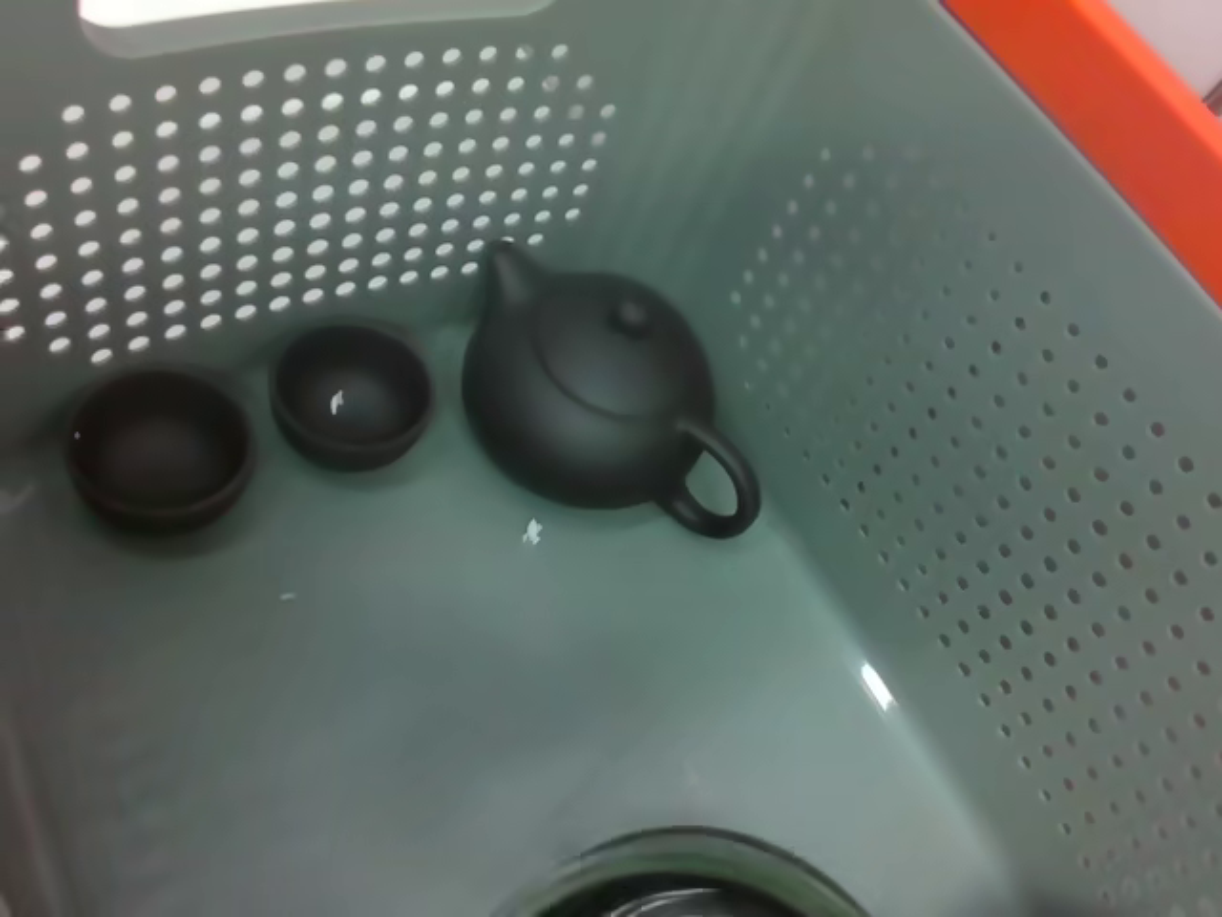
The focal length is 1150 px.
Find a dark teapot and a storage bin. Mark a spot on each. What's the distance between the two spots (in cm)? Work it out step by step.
Dark teapot: at (587, 381), depth ~ 34.0 cm
Storage bin: at (350, 698), depth ~ 31.4 cm
Difference in the image plane ~ 10.8 cm
Depth difference = 34.0 - 31.4 = 2.6 cm
Straight-line distance = sqrt(difference in the image plane**2 + depth difference**2) = sqrt(10.8**2 + 2.6**2) = 11.1 cm
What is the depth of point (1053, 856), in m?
0.334
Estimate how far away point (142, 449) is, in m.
0.316
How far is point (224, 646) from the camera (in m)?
0.310
